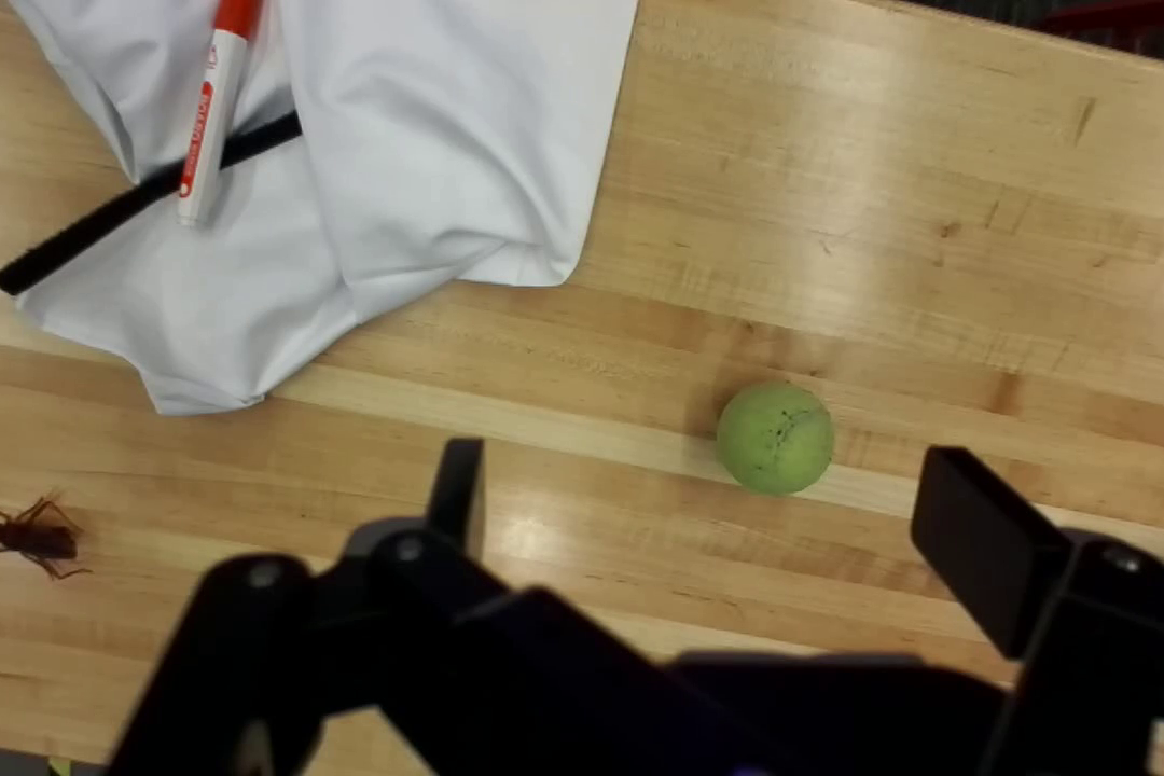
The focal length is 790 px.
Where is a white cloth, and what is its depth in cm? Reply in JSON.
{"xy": [453, 93], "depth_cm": 40.1}
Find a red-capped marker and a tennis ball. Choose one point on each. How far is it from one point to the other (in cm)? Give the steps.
Red-capped marker: at (198, 174), depth ≈ 40.5 cm
Tennis ball: at (773, 443), depth ≈ 43.4 cm
Difference in the image plane ≈ 33.3 cm
Depth difference = 43.4 − 40.5 = 2.9 cm
Total distance = √(difference in the image plane² + depth difference²) = √(33.3² + 2.9²) = 33.4 cm
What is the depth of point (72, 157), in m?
0.43
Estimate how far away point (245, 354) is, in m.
0.45
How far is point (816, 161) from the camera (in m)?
0.44
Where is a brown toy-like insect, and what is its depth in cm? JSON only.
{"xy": [45, 542], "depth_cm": 48.9}
